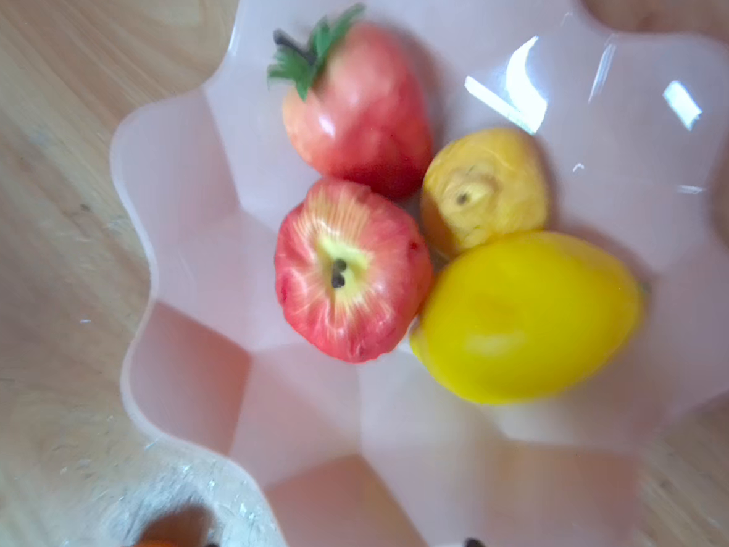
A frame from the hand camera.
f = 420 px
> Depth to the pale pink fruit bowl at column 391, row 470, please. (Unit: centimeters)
18.9 cm
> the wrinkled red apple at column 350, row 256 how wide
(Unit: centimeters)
6.2 cm
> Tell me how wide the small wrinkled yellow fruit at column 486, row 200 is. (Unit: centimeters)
5.3 cm
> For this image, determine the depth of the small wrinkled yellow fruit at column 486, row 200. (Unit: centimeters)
16.7 cm
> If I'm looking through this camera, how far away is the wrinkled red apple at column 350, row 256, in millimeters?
155 mm
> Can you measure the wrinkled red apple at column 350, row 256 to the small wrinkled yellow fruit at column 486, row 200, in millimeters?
61 mm
